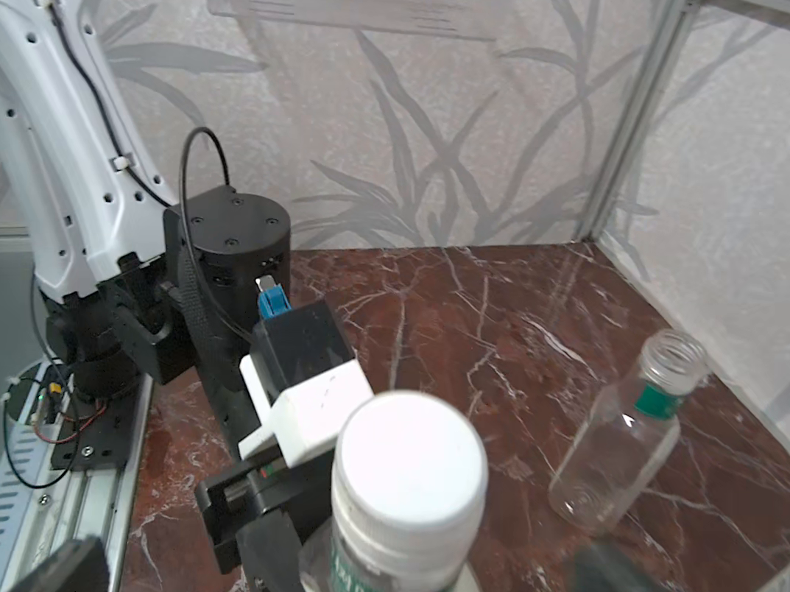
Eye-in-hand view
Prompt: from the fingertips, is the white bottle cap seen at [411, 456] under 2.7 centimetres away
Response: No

